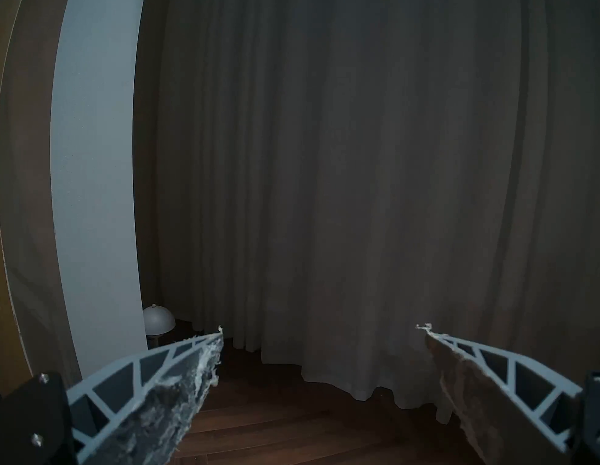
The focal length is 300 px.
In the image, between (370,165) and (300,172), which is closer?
(370,165)

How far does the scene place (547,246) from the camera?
0.836 metres

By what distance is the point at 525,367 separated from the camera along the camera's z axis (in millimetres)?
69

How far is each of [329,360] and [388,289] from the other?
0.432 metres

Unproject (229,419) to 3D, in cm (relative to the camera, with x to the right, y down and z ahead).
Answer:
(-28.1, 71.5, 107.0)

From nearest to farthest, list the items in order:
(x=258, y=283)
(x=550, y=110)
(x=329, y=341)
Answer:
(x=550, y=110), (x=329, y=341), (x=258, y=283)

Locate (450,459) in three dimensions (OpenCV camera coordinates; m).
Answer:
(0.517, 0.792, 0.855)

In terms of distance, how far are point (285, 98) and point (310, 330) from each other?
996 millimetres

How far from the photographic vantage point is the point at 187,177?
1612mm

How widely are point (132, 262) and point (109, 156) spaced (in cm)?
27.3

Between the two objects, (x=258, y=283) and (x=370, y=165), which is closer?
(x=370, y=165)

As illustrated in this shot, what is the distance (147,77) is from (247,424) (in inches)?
70.14

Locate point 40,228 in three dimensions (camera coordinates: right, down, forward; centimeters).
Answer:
(-60.4, -1.6, 63.5)

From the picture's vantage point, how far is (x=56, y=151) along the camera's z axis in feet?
1.909

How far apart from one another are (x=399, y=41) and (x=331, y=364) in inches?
51.91

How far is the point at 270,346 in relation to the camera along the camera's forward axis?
1414mm

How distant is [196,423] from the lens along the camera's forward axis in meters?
1.035

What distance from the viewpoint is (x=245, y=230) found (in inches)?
56.22

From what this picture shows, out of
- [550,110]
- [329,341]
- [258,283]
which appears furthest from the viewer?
[258,283]

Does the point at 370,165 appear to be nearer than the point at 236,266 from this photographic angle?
Yes

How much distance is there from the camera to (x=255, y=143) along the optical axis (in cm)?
134.2

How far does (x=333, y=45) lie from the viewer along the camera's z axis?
111.2 centimetres

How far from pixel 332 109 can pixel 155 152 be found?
43.53 inches
